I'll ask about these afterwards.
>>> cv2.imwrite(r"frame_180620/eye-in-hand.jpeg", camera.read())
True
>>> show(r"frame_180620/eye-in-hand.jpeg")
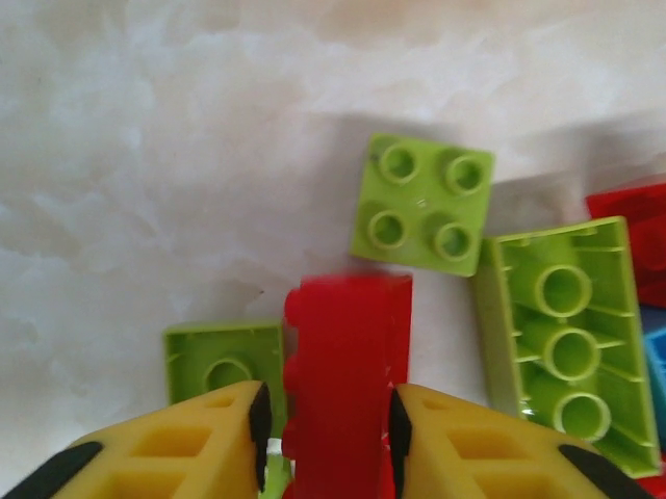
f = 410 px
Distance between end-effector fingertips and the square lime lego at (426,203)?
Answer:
About 52 mm straight-line.
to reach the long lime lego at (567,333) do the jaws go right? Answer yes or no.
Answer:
yes
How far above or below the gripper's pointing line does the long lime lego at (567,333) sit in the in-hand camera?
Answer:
Around 8 mm up, I think.
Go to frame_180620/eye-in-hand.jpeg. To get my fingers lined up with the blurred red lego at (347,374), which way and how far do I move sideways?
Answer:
Approximately 3 mm to the right.
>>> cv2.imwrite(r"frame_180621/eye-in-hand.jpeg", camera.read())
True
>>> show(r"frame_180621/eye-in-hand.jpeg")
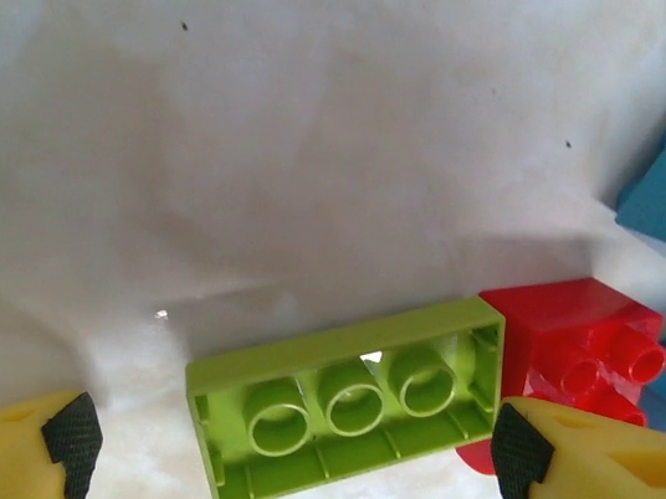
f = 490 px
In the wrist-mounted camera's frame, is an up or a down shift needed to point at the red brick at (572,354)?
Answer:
Shift up.
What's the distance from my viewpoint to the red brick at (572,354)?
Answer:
Somewhere near 94 mm.
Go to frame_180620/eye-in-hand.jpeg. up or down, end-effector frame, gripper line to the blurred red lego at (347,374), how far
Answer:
18 mm up in the tool frame.
